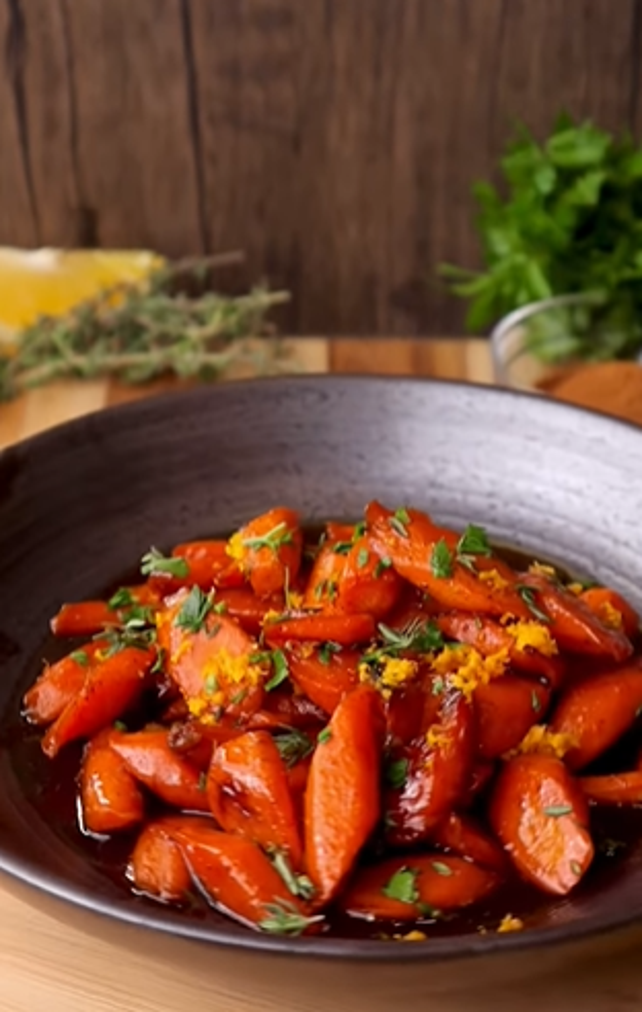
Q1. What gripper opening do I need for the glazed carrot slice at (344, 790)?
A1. 1.8 cm.

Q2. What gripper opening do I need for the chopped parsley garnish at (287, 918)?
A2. 0.7 cm.

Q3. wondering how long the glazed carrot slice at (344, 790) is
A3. 5.7 cm.

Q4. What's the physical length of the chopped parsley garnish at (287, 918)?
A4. 1.5 cm.

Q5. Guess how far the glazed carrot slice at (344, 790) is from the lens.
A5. 58.1 cm.

